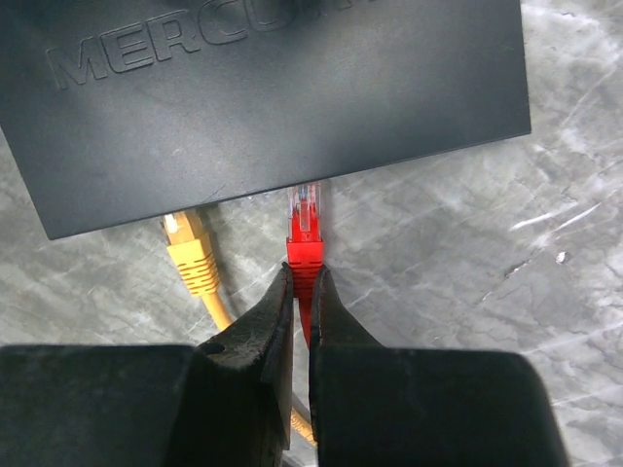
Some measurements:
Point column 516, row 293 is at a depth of 15 cm.
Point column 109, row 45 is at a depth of 11 cm.
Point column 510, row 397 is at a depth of 3 cm.
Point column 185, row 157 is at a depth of 12 cm.
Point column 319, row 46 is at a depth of 11 cm.
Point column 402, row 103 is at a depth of 11 cm.
